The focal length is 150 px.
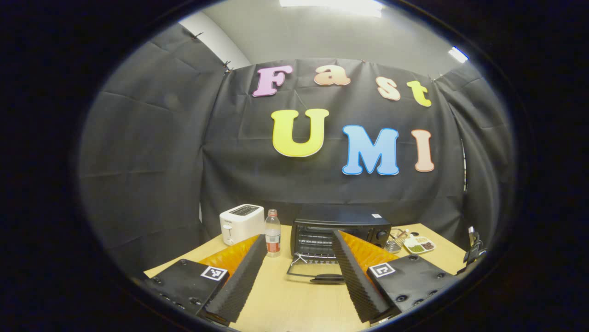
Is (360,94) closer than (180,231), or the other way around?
(180,231)

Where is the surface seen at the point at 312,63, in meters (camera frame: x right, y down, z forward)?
(0.138, -0.966, 0.880)

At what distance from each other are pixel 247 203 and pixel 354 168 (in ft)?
2.26

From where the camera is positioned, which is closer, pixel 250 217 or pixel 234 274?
pixel 234 274

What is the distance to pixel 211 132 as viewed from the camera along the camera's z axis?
0.91m

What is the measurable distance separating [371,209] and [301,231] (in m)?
0.34

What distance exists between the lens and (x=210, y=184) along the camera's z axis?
856mm

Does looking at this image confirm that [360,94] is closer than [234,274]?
No

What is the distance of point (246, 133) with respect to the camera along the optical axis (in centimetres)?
89.7

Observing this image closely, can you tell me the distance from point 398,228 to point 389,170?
43.1cm

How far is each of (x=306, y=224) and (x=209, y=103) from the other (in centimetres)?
110.5

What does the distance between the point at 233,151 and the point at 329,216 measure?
730 millimetres

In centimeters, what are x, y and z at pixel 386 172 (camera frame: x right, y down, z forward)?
(55.1, 2.0, 76.0)

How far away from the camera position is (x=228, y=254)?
0.309 feet

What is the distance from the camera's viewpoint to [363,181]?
78.0 cm

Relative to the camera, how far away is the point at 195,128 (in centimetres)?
77.1

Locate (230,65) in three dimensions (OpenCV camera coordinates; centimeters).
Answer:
(-71.1, -130.3, 111.1)

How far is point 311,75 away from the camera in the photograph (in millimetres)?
872

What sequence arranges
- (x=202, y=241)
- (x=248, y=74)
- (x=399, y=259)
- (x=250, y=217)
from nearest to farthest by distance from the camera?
(x=399, y=259), (x=250, y=217), (x=202, y=241), (x=248, y=74)

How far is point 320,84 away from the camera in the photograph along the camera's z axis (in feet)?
2.78

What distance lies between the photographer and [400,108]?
0.75m

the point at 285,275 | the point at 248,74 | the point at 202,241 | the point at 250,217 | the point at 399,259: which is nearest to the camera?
the point at 399,259

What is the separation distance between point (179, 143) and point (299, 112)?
0.78 meters
